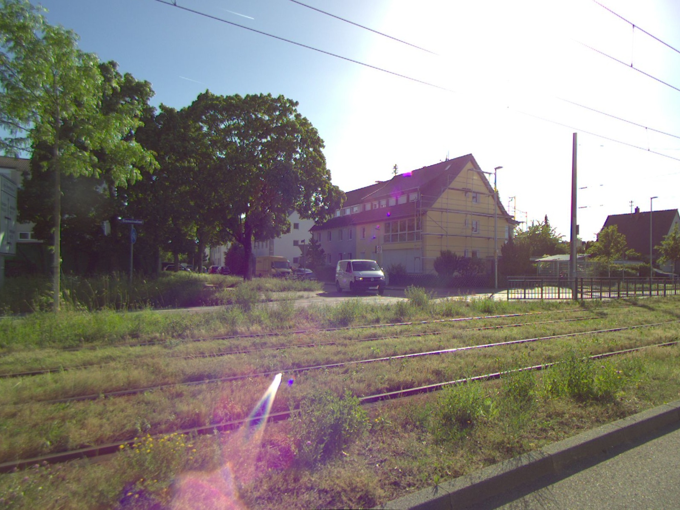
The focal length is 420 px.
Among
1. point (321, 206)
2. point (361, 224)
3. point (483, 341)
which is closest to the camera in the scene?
point (483, 341)

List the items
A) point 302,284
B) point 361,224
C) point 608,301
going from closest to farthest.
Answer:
point 608,301 < point 302,284 < point 361,224

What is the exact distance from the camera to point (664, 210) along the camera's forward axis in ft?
185

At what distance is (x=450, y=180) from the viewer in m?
38.5

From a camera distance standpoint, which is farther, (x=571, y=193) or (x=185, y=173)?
(x=571, y=193)

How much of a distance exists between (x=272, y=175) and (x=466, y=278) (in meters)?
15.7

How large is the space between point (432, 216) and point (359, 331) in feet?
99.3

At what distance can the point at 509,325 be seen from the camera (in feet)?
29.9

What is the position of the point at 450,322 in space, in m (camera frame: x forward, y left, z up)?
(9.79, -2.63, -1.53)

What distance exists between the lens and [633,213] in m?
59.3

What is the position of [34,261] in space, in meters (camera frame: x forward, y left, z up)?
(23.64, 16.68, -0.33)

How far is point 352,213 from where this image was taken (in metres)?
49.2

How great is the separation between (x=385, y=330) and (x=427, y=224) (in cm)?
2941

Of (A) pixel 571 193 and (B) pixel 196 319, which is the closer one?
(B) pixel 196 319

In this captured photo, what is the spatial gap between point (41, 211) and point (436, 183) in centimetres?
2977

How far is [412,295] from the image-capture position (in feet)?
43.7

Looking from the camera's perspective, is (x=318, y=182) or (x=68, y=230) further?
(x=318, y=182)

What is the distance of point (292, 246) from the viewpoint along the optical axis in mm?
72187

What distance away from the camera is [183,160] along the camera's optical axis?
22501mm

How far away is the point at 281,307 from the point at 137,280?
7778 mm

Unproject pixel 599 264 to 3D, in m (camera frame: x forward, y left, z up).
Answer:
(38.62, -24.56, -0.86)

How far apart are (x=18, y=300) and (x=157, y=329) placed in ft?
29.0

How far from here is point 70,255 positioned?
2433 cm
